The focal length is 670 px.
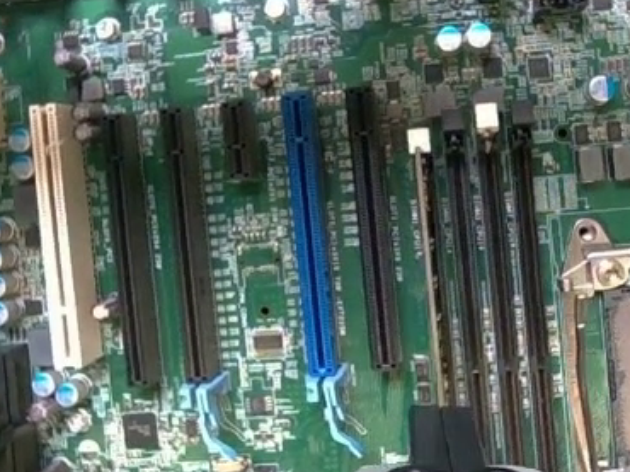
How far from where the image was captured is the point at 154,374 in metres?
0.23

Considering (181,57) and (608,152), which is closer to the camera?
(608,152)

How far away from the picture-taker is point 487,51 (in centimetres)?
20.6

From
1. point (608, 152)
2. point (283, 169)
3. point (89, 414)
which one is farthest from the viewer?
point (89, 414)

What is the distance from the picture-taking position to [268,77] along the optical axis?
0.717ft

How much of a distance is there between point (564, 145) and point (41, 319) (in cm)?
18.7

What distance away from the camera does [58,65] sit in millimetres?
225

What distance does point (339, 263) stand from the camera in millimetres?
224

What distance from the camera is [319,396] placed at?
0.21 meters

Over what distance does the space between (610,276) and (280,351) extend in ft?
0.36

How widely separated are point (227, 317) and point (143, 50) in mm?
95

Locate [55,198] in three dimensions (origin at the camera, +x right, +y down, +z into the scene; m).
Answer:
(-0.083, -0.012, 0.224)

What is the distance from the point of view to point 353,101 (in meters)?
0.21

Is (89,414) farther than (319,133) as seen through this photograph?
Yes

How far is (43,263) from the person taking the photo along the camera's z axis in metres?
0.24

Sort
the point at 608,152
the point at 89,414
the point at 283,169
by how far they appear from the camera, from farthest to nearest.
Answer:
the point at 89,414
the point at 283,169
the point at 608,152

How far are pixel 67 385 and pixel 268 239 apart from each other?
0.271 ft

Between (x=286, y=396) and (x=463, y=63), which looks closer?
(x=463, y=63)

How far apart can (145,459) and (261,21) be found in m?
0.15

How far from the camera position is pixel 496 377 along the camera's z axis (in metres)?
0.21

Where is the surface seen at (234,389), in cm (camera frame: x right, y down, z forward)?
(-2.7, 5.1, 23.5)

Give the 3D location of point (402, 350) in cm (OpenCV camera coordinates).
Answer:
(2.9, 3.7, 22.2)

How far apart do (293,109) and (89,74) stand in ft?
0.25
